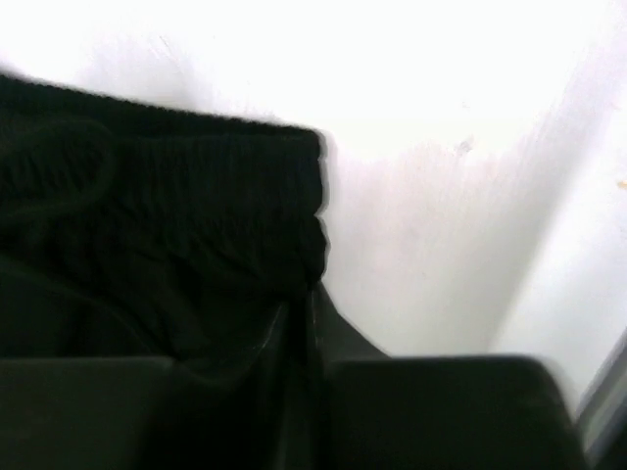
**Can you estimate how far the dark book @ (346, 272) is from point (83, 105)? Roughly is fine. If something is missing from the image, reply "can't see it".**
can't see it

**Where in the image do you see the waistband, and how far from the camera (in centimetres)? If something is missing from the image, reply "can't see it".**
(196, 186), 13 cm

